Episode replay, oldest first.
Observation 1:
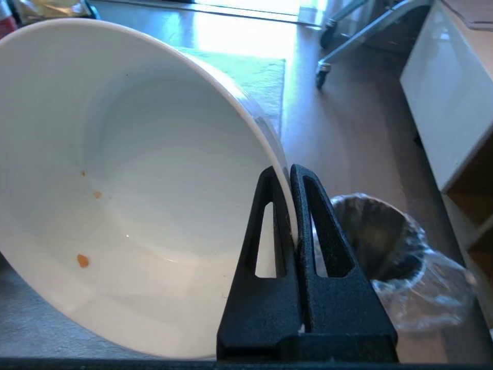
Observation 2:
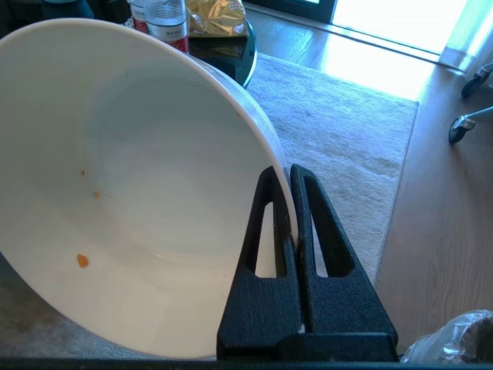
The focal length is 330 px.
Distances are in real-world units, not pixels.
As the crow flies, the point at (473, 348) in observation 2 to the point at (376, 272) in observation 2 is 391 millimeters.
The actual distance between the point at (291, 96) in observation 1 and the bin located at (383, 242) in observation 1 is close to 865 millimeters.
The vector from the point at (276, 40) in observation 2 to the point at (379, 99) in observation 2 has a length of 636 millimeters.
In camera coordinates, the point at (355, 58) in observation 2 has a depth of 1597 millimeters.
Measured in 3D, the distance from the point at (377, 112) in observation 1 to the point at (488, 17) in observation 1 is 472 millimeters.
